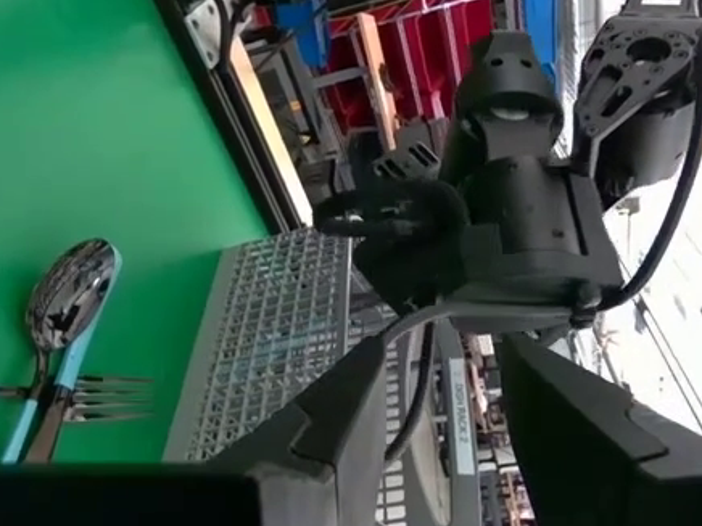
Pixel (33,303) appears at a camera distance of 27.8 cm.
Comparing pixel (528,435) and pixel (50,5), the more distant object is pixel (50,5).
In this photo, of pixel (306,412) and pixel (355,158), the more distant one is pixel (355,158).
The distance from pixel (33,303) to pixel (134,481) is 28.5 cm.
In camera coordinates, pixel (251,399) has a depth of 36.9 cm.
